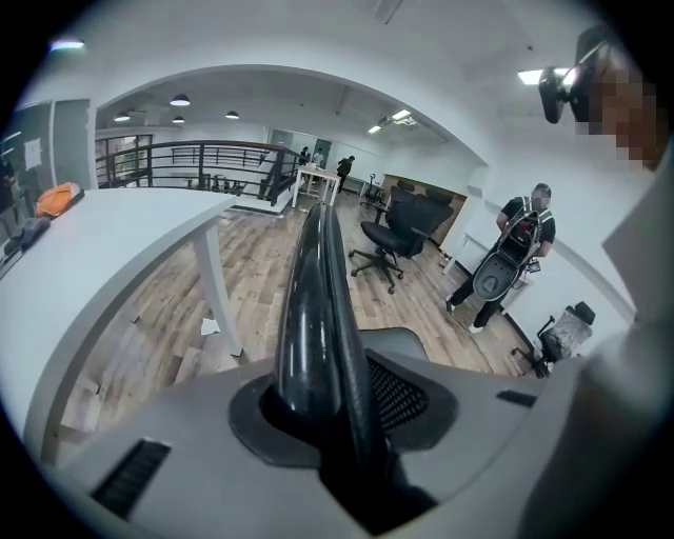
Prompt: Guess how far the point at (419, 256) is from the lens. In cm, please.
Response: 264cm

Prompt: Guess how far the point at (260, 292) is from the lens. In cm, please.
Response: 107cm

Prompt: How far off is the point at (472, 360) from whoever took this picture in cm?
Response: 103cm

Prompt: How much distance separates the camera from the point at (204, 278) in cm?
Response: 39cm

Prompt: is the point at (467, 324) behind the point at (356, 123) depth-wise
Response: nope

